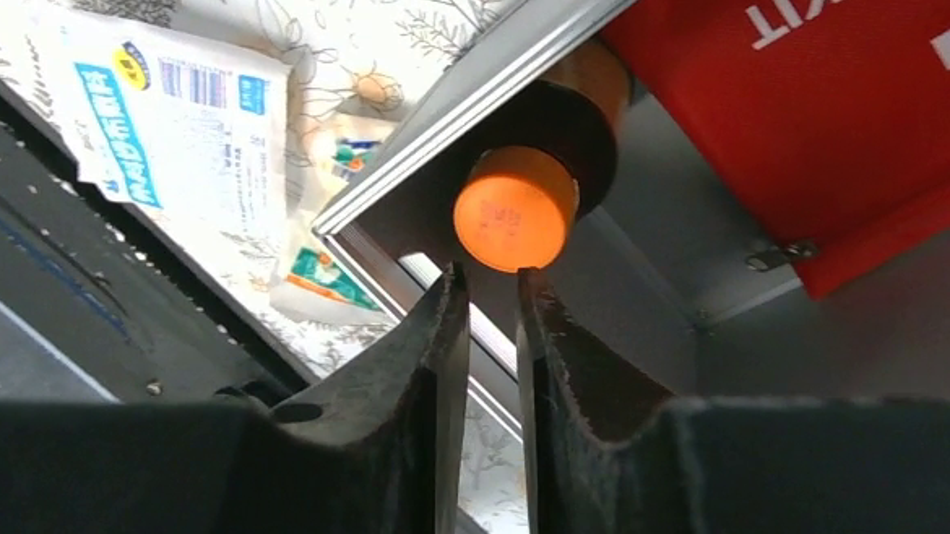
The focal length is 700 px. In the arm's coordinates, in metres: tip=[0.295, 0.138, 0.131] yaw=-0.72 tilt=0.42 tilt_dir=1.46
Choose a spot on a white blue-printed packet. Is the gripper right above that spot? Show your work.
White blue-printed packet: pixel (171, 98)
Going straight down, the gripper lands at: (518, 220)
Error right in the picture: about -0.161 m
Error up in the picture: about -0.016 m (as if seen from straight overhead; perspective puts the point's pixel above the landing spot)
Picture right, in the arm's axes = (cos(yaw), sin(yaw)) = (cos(-0.72), sin(-0.72)) = (0.752, -0.659)
Picture up, in the arm's axes = (-sin(yaw), cos(yaw)) = (0.659, 0.752)
Move = error right * picture right + error up * picture up = -0.161 * (0.752, -0.659) + (-0.016) * (0.659, 0.752) = (-0.132, 0.094) m
New position = tip + move = (0.295, 0.138) + (-0.132, 0.094) = (0.163, 0.232) m
Length of the move = sqrt((-0.132)^2 + 0.094^2) = 0.162 m
Lined up (within 0.02 m)? 0.162 >= 0.02, so no
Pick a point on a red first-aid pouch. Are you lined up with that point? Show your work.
Red first-aid pouch: pixel (902, 51)
Going straight down, the gripper lands at: (518, 220)
Error right in the picture: about 0.095 m
Error up in the picture: about 0.026 m
Picture right, in the arm's axes = (cos(yaw), sin(yaw)) = (cos(-0.72), sin(-0.72)) = (0.752, -0.659)
Picture up, in the arm's axes = (-sin(yaw), cos(yaw)) = (0.659, 0.752)
Move = error right * picture right + error up * picture up = 0.095 * (0.752, -0.659) + 0.026 * (0.659, 0.752) = (0.089, -0.043) m
New position = tip + move = (0.295, 0.138) + (0.089, -0.043) = (0.384, 0.095) m
Length of the move = sqrt(0.089^2 + (-0.043)^2) = 0.099 m
Lined up (within 0.02 m)? 0.099 >= 0.02, so no
